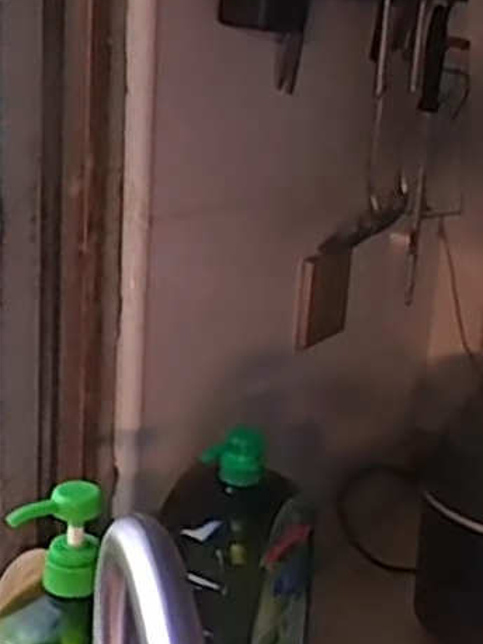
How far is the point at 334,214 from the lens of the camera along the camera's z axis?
2.989ft

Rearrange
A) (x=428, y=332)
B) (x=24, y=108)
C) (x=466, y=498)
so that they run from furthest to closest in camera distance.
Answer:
(x=428, y=332), (x=466, y=498), (x=24, y=108)

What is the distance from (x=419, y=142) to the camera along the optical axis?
0.912m

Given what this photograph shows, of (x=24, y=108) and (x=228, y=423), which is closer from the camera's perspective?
(x=24, y=108)

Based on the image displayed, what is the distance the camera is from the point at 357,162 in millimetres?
910

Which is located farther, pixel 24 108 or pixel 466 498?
pixel 466 498

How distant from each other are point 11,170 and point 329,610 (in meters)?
0.508

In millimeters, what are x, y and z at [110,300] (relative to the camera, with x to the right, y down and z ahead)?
(-91, -15, 709)

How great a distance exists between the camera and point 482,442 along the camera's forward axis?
83.0 centimetres

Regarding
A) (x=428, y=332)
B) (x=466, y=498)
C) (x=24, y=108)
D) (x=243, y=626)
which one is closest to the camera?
(x=24, y=108)

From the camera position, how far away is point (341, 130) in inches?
34.74

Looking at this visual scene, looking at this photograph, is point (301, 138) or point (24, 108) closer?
point (24, 108)

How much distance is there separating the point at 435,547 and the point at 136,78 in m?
0.463

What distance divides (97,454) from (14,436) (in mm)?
71

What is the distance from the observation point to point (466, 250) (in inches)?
44.72

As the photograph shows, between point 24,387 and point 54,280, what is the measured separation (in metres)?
0.081

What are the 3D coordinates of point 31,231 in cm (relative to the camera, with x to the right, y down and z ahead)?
(-13.4, -5.8, 65.3)

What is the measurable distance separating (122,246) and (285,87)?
206mm

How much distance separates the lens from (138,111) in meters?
0.669

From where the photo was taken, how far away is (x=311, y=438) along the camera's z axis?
0.959 metres

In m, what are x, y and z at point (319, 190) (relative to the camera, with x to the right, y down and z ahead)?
(0.070, -0.117, 0.892)

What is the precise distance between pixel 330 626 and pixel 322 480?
0.155 metres

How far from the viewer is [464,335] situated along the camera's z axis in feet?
3.886
